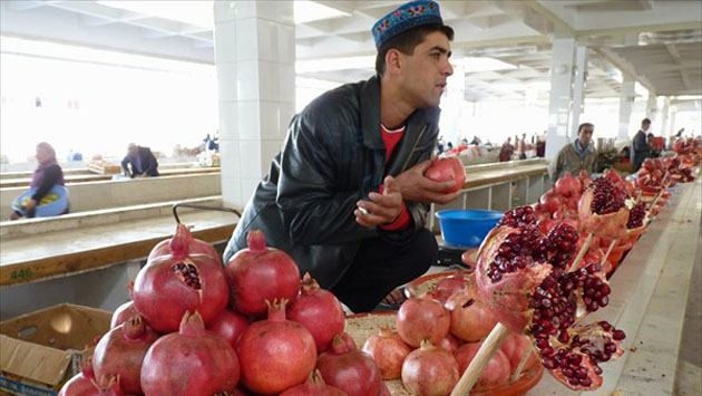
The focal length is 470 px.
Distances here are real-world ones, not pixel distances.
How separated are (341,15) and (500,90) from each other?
19655mm

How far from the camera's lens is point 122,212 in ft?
11.6

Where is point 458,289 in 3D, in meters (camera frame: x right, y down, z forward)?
(0.32, 0.27, 1.38)

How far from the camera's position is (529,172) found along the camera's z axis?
843 centimetres

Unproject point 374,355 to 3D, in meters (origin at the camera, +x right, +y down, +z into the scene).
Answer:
(0.06, 0.40, 1.19)

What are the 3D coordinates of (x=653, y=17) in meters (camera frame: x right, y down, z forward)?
(6.09, -3.63, 9.39)

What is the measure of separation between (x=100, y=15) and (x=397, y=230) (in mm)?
10245

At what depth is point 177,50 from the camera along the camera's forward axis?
13.4 metres

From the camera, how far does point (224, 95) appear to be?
3947 millimetres

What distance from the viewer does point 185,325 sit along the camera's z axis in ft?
2.16

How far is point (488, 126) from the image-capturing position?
34469 millimetres

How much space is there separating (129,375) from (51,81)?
1542 centimetres

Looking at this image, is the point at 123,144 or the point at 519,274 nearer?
the point at 519,274

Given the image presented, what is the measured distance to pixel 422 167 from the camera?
1617 mm

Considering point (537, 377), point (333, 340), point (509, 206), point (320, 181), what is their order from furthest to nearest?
1. point (509, 206)
2. point (320, 181)
3. point (537, 377)
4. point (333, 340)

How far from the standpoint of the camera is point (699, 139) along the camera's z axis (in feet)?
22.1

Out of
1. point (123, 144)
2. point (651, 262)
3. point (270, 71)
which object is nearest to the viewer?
point (651, 262)

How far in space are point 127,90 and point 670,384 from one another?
16.6 meters

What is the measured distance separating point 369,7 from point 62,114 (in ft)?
34.0

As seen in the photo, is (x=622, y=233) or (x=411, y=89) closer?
(x=622, y=233)

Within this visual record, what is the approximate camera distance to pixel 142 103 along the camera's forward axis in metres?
15.7

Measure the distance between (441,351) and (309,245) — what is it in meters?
0.87

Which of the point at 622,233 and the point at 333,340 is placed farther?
the point at 622,233
